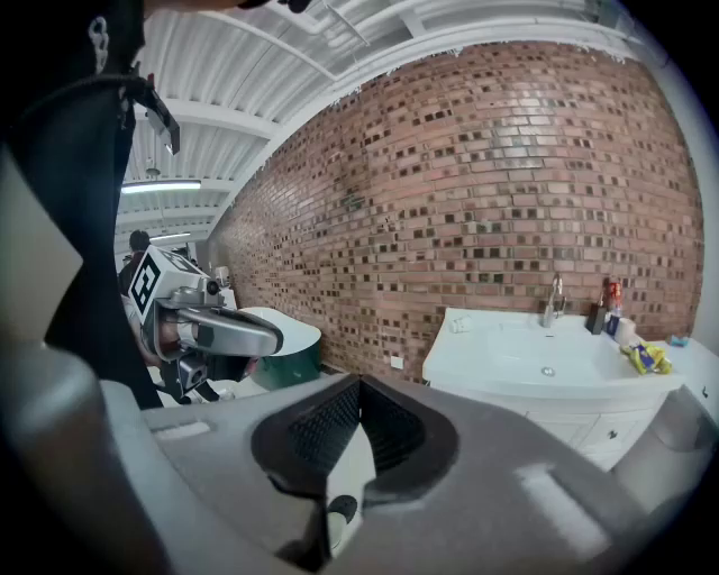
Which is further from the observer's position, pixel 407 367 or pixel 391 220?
pixel 407 367

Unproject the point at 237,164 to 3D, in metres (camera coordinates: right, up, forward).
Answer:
(-2.025, 2.037, 2.058)

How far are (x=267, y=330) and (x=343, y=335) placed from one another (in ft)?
4.244

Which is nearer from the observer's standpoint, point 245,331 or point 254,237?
point 245,331

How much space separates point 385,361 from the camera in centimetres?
118.8

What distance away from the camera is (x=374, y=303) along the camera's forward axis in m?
1.143

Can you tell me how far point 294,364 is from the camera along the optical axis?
3.943ft

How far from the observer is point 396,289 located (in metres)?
1.030

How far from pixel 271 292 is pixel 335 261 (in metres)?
1.216

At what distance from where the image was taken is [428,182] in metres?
0.784

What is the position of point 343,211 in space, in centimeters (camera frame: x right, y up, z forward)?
(-12.3, 54.1, 113.8)

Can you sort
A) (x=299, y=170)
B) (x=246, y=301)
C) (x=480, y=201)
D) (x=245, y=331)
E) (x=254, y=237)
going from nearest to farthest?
(x=245, y=331) → (x=480, y=201) → (x=299, y=170) → (x=254, y=237) → (x=246, y=301)

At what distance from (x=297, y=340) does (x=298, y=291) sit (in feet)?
1.610

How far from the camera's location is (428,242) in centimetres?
86.0

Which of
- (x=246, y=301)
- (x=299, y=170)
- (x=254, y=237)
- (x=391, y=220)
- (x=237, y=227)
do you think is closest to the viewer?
(x=391, y=220)

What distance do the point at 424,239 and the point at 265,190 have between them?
1.918 meters

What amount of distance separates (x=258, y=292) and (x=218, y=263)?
2796mm

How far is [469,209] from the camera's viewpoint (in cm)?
70.6

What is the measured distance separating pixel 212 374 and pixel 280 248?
176.3 cm

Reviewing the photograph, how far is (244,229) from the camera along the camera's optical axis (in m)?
2.232

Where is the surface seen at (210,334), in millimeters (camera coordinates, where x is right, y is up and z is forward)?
(-134, -41, 120)

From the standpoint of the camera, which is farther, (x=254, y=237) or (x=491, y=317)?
(x=254, y=237)

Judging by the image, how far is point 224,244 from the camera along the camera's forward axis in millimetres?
3088
